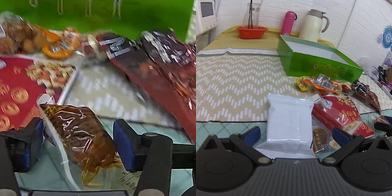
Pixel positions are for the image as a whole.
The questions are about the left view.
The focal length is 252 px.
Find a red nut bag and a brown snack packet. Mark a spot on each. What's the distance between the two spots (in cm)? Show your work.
Red nut bag: at (4, 98), depth ≈ 20.6 cm
Brown snack packet: at (81, 138), depth ≈ 12.8 cm
Offset in the image plane ≈ 6.5 cm
Depth offset = 20.6 − 12.8 = 7.8 cm
Distance = √(offset in the image plane² + depth offset²) = √(6.5² + 7.8²) = 10.2 cm
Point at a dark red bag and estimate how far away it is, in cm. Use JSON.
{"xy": [185, 78], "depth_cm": 22.0}
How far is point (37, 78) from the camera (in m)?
0.234
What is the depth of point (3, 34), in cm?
25.6
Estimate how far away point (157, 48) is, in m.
0.241
